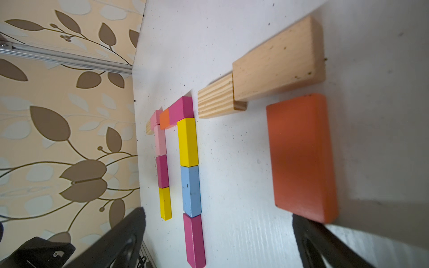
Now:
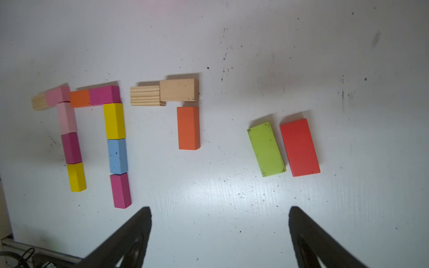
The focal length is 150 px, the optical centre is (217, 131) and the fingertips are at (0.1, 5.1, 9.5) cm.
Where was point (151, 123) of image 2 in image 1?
[226, 143]
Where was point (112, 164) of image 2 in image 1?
[184, 199]
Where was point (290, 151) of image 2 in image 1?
out of view
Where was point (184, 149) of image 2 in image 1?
[285, 210]
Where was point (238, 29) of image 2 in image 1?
out of view
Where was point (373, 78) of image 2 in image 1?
out of view
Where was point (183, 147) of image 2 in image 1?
[284, 204]
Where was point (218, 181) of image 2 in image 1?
out of view
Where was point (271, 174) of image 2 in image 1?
out of view
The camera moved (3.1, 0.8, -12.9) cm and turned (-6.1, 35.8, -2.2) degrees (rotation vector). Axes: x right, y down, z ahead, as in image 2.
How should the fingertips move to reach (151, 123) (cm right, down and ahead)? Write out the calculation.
Match in image 1: (226, 143)
Lens distortion: small
Corrected for the turn = (226, 143) rotated by (6.1, -35.8, 2.2) degrees = (122, 125)
Parallax in x = 122 - 151 = -29 px
Pixels from centre = 122 - 217 = -95 px
Depth = (focal length * move right - pixels from centre * move ahead) / parallax = (150 * 3.1 - (-95) * (-12.9)) / (-29) = (465 - 1225.5) / (-29) = -760.5 / (-29) = 26.2 cm
Right of the camera: about -11.7 cm
Down from the camera: about -1.4 cm
Offset = (right, down, depth) - fingertips = (-11.7, -1.4, 26.2) - (0.1, 5.1, 9.5) = (-11.8, -6.5, 16.7) cm
Between the fingers? no
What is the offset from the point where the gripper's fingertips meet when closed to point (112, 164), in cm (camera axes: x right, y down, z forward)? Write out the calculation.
Match in image 1: (184, 199)
Lens distortion: small
Corrected for the turn = (184, 199) rotated by (6.1, -35.8, 2.2) degrees = (51, 202)
Parallax in x = 51 - 112 = -61 px
Pixels from centre = 51 - 217 = -166 px
Depth = (focal length * move right - pixels from centre * move ahead) / parallax = (150 * 3.1 - (-166) * (-12.9)) / (-61) = (465 - 2141.4) / (-61) = -1676.4 / (-61) = 27.5 cm
Right of the camera: about -19.5 cm
Down from the camera: about 5.6 cm
Offset = (right, down, depth) - fingertips = (-19.5, 5.6, 27.5) - (0.1, 5.1, 9.5) = (-19.6, 0.5, 18.0) cm
Between the fingers? no
